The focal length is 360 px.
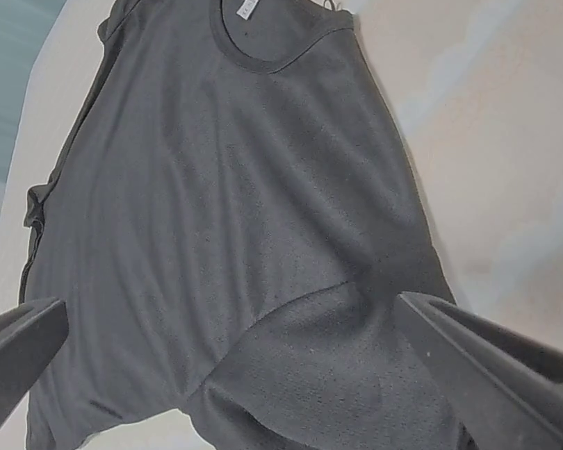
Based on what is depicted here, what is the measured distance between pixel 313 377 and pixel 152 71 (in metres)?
0.312

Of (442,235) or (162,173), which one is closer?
(442,235)

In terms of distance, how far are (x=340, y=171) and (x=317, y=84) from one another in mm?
54

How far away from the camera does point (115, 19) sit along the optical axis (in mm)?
370

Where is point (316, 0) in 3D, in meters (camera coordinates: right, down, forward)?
(0.027, -0.140, 0.201)

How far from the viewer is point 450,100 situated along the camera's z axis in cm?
14.5

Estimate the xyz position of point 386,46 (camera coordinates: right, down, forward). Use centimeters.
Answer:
(5.7, -8.7, 16.8)

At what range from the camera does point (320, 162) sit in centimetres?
18.1

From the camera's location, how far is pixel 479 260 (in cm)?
13.4

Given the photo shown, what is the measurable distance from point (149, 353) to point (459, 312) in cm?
22.9

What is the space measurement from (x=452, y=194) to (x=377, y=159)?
3.6 centimetres

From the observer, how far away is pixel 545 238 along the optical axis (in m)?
0.119

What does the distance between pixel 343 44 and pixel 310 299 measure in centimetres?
13.0

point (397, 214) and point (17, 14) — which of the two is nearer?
point (397, 214)

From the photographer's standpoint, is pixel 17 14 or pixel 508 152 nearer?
pixel 508 152

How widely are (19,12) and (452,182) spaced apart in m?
1.957

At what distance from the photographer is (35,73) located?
1.106 meters

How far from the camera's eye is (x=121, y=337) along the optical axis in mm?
287

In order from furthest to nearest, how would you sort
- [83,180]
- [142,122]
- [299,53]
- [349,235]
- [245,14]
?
[83,180] > [142,122] > [245,14] > [299,53] > [349,235]

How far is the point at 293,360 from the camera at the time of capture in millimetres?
171

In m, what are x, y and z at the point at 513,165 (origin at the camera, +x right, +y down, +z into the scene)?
(0.089, -0.018, 0.127)

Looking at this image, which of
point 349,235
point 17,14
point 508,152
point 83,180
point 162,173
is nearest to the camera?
point 508,152

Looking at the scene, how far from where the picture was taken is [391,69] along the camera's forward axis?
16.5cm
